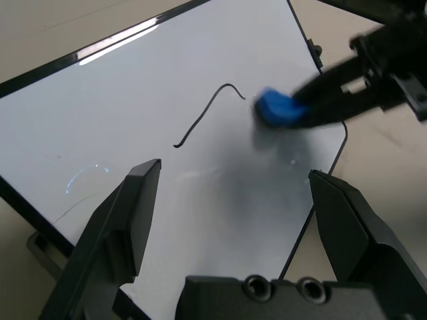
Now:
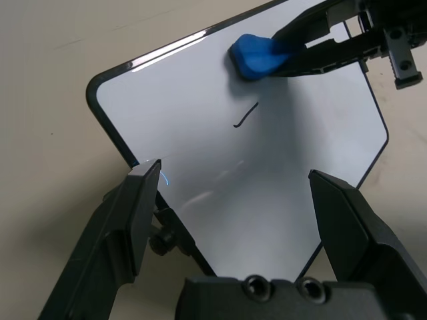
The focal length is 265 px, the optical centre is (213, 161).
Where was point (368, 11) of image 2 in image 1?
moved
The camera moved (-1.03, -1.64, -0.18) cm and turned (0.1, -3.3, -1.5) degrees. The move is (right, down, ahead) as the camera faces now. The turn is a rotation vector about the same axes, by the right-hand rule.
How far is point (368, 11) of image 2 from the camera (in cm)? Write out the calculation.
Same point in image 1: it moved, so can't triangulate
Estimated depth ≈ 16.7 cm
